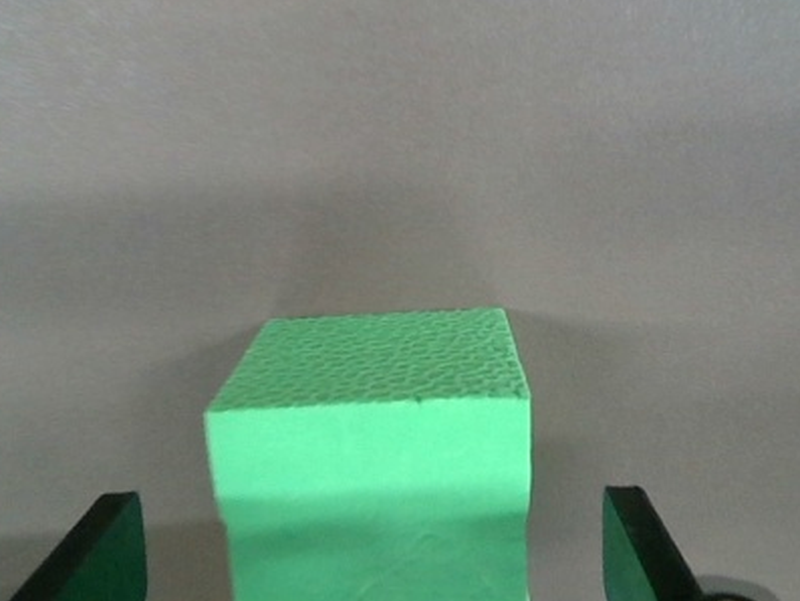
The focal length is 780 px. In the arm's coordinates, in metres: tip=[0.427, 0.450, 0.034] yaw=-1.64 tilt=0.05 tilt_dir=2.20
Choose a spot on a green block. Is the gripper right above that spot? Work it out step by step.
Green block: pixel (375, 489)
Spot straight below the gripper: (374, 503)
Gap right in the picture ≈ 0.004 m
Gap up in the picture ≈ 0.017 m
Picture right, in the arm's axes = (cos(yaw), sin(yaw)) = (cos(-1.64), sin(-1.64)) = (-0.069, -0.998)
Picture up, in the arm's axes = (-sin(yaw), cos(yaw)) = (0.998, -0.069)
Move = gap right · picture right + gap up · picture up = 0.004 · (-0.069, -0.998) + 0.017 · (0.998, -0.069) = (0.017, -0.005) m
New position = tip + move = (0.427, 0.450) + (0.017, -0.005) = (0.444, 0.445) m
Distance to move = √(0.017² + (-0.005)²) = 0.018 m
Lined up (within 0.02 m)? 0.018 < 0.02, so yes
